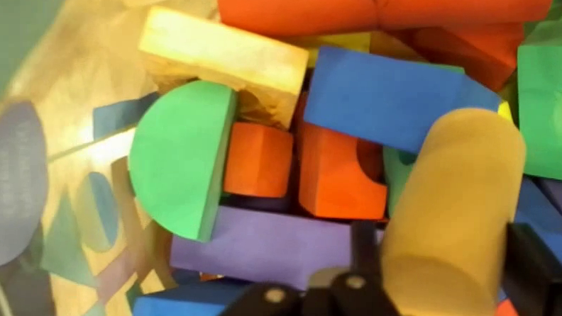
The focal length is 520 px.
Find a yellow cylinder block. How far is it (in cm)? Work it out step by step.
Pixel: (459, 193)
Edge pixels: (394, 210), (505, 233)
Apparent span = sqrt((505 - 394)**2 + (233 - 210)**2) = 113 px
Physical span ~ 3.6 cm
Distance from the camera = focal length * physical span / apparent span = 520 * 3.6 / 113 = 16.6 cm
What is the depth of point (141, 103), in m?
0.271
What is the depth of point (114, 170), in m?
0.258
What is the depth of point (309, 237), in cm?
27.9
